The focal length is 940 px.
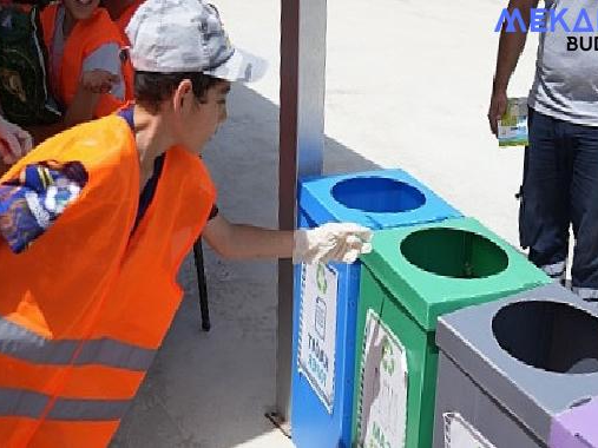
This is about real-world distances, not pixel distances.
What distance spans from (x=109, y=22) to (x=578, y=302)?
6.38 feet

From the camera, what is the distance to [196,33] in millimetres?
1836

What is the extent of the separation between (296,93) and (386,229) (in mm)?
501

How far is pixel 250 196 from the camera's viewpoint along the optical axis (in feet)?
16.1

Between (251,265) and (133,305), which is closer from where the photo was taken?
(133,305)

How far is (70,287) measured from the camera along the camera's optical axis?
1.86 metres

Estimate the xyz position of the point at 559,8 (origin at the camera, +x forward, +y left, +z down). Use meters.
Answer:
(2.93, -0.81, -0.67)

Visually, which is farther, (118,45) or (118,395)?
(118,45)

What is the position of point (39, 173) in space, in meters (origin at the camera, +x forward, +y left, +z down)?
(1.72, 0.47, -0.09)

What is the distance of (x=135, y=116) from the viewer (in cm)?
190

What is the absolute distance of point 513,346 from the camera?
210 centimetres

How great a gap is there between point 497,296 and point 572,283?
134cm

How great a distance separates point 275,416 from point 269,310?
75cm

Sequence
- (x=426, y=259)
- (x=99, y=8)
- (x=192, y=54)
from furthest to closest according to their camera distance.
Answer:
(x=99, y=8) → (x=426, y=259) → (x=192, y=54)

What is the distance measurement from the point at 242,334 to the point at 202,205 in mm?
1648

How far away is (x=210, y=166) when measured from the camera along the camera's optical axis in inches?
208

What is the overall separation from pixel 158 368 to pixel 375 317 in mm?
1389

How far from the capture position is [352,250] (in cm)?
224

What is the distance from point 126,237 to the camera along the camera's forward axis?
6.15ft

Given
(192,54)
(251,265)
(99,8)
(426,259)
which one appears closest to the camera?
(192,54)

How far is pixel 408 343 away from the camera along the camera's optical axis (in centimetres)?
210

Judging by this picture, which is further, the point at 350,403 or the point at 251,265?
the point at 251,265

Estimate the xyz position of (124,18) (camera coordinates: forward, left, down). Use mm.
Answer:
(3511, 648, -764)
